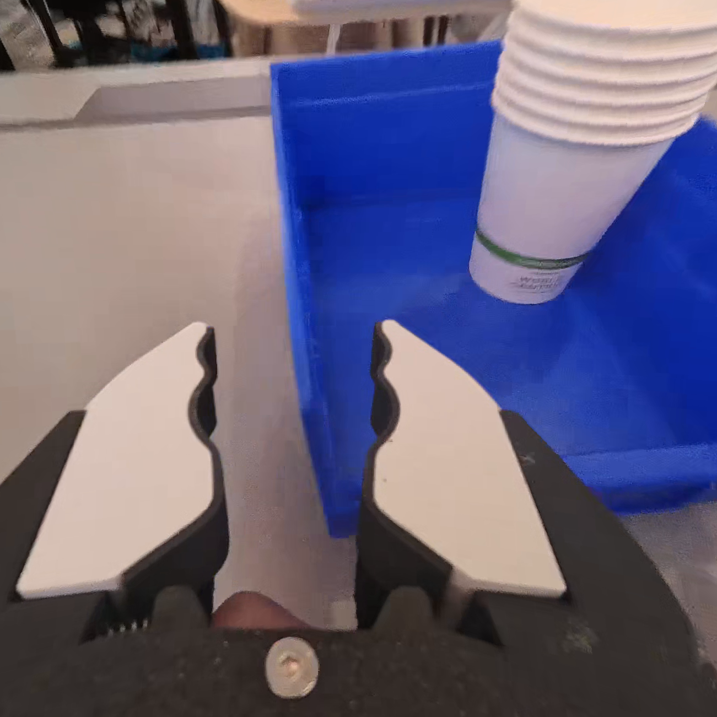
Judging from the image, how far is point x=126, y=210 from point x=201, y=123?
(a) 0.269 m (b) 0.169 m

(b) 0.169 m

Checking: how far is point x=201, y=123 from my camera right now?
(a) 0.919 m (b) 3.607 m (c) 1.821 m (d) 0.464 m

(d) 0.464 m

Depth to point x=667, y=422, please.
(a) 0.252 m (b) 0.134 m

(a) 0.252 m

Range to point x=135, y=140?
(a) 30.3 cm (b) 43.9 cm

(b) 43.9 cm

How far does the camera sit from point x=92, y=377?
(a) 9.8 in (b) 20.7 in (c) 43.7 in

(a) 9.8 in

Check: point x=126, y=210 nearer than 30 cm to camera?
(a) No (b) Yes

(a) No

